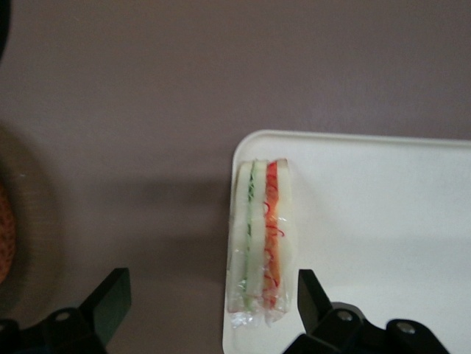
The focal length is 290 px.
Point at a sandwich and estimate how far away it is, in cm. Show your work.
Location: (263, 242)
Edges: (228, 242), (295, 244)
Apparent span = sqrt((295 - 228)^2 + (244 - 242)^2) = 67 px
Actual span ≈ 5.5 cm
Depth = focal length * actual span / apparent span = 290 * 5.5 / 67 = 23.8 cm
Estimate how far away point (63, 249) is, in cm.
33.4
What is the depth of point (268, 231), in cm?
23.6
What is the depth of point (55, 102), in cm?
31.9
